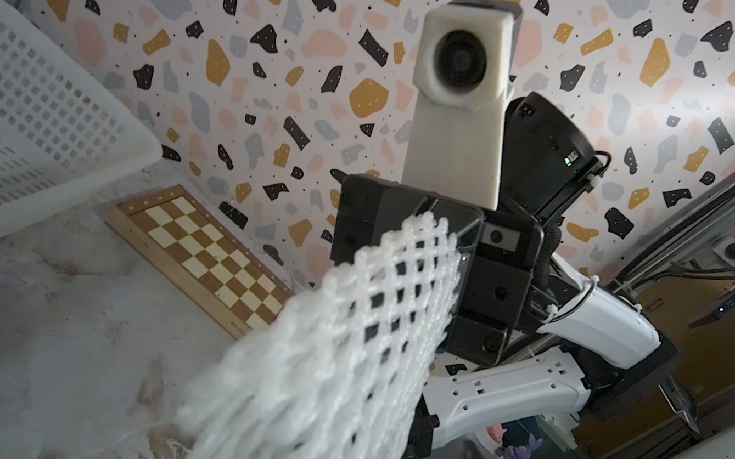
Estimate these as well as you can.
estimated 3D distance, the point at (126, 129) to the point at (279, 142) - 24.7 cm
the point at (450, 150) camera distance - 17.4 cm
greater camera distance (the point at (470, 72), the point at (279, 142)) - the point at (279, 142)
the point at (126, 129) depth from viewpoint - 44.6 cm
the point at (19, 318) vs the point at (394, 33) farther - the point at (394, 33)
